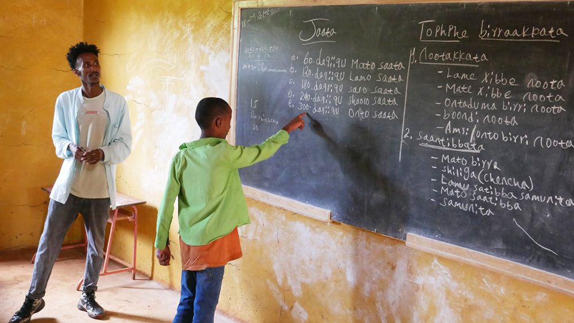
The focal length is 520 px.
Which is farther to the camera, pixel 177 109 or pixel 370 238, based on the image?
pixel 177 109

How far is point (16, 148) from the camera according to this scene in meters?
5.07

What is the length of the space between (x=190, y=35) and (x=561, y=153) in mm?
2877

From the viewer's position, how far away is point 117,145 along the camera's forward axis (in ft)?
12.1

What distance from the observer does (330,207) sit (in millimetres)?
3137

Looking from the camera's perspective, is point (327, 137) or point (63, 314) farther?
point (63, 314)

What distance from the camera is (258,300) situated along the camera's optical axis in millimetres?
3758

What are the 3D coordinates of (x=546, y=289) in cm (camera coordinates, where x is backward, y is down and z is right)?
(-232, 57, 116)

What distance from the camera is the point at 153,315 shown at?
13.0ft

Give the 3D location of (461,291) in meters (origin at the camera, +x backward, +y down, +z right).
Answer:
(-2.62, 0.66, 0.88)

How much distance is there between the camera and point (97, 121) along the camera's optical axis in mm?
3689

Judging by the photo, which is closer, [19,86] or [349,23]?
[349,23]

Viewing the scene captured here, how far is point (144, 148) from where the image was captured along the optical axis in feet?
15.5

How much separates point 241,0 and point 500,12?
183 cm

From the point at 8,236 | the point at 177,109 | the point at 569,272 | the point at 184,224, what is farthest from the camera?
the point at 8,236

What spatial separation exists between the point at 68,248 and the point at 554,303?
176 inches

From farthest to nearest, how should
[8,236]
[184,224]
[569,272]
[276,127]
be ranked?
1. [8,236]
2. [276,127]
3. [184,224]
4. [569,272]

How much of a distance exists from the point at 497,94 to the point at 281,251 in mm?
1796

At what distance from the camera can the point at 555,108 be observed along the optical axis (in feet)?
7.22

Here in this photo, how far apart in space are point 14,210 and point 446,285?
4307 mm

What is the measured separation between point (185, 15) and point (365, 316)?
8.71 ft

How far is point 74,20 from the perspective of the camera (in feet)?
17.1

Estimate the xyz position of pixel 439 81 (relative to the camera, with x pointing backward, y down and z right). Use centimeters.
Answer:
(-257, -40, 76)
